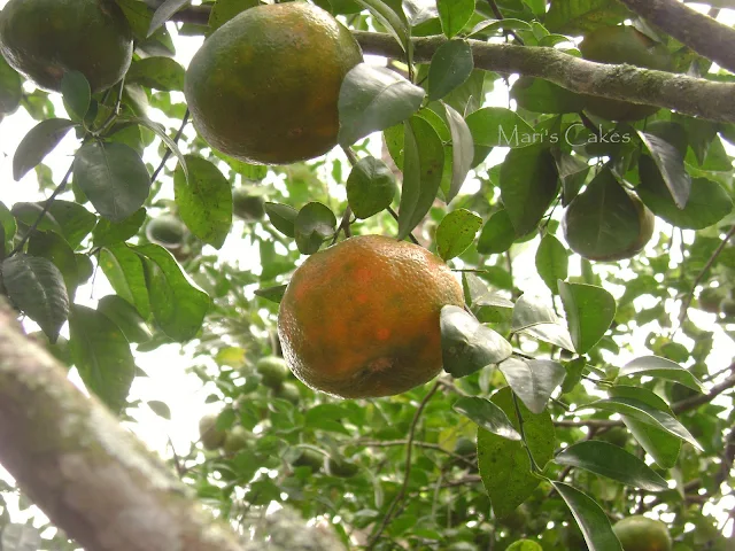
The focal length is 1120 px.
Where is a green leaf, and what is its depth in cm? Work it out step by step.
Position in the image: (513, 456)
Edge pixels: (500, 517), (524, 405)
Size in the image = sqrt((524 - 500)**2 + (517 - 405)**2) = 115 px
Real size ~ 4.9 cm
Depth = focal length * real size / size in the image = 1120 * 4.9 / 115 = 47.7 cm
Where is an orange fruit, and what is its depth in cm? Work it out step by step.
Position in the image: (365, 316)
Edge pixels: (285, 357), (453, 274)
Size in the image = sqrt((453 - 285)**2 + (357 - 274)**2) = 187 px
Real size ~ 7.4 cm
Depth = focal length * real size / size in the image = 1120 * 7.4 / 187 = 44.3 cm
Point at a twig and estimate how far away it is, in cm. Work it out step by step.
Position in the image: (44, 210)
Edge pixels: (12, 255), (72, 161)
Size in the image = sqrt((72 - 12)**2 + (255 - 161)**2) = 112 px
Real size ~ 5.1 cm
Depth = focal length * real size / size in the image = 1120 * 5.1 / 112 = 51.0 cm
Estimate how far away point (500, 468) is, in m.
0.48
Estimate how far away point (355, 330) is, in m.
0.44
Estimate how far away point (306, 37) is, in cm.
43.8
